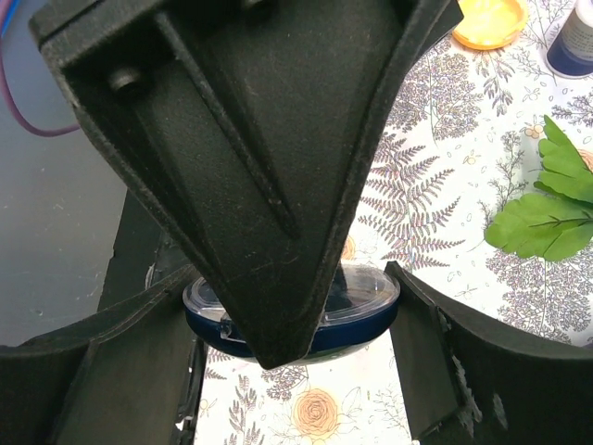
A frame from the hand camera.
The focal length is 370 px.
Operator: How far would I have to move to get from the point at [499, 292] to the point at [431, 118] in a straight line, in mm? Roughly is fine. Don't use digits.
Robot: One hundred eighty-four millimetres.
Operator: whats closer to the camera the point at [540, 32] or the point at [262, 426]
Robot: The point at [262, 426].
Operator: Measure the straight-line distance from the point at [563, 30] to the point at [351, 317]. In mm, please. Roughly is fine. Don't use digits.
Robot: Three hundred ninety millimetres.
Operator: What depth does the camera see the point at [499, 292] at, in mm? Roughly is fine. Don't use digits.
Robot: Three hundred thirteen millimetres.
